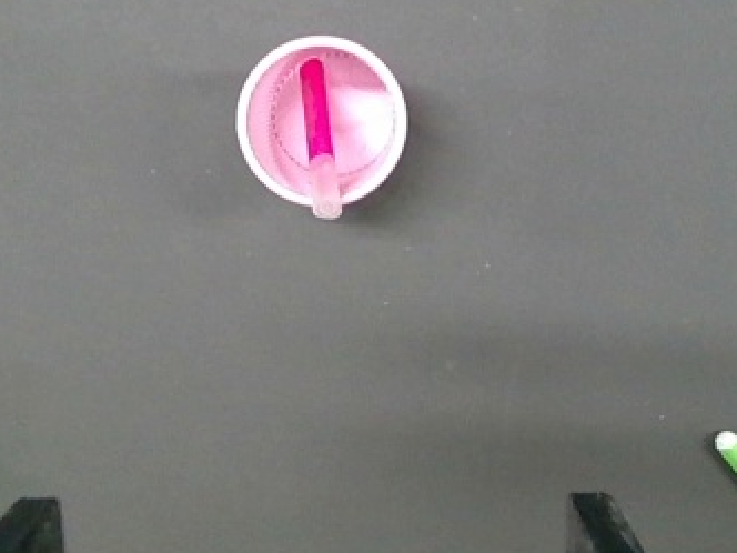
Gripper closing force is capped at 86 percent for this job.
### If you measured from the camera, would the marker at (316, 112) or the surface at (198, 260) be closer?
marker at (316, 112)

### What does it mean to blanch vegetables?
Boil them briefly, then cool them in iced water.

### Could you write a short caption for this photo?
A bright pink stick leaning in a little round container on a plain grey surface.

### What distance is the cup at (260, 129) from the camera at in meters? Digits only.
0.481

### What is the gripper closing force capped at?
86 percent

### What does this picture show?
A pink marker-like stick rests in a small round white-rimmed cup on a dark grey surface, with part of a green and white object at the right edge and dark gripper tips at the bottom.

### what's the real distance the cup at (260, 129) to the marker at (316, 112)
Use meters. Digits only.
0.040

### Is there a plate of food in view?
No, there isn't.

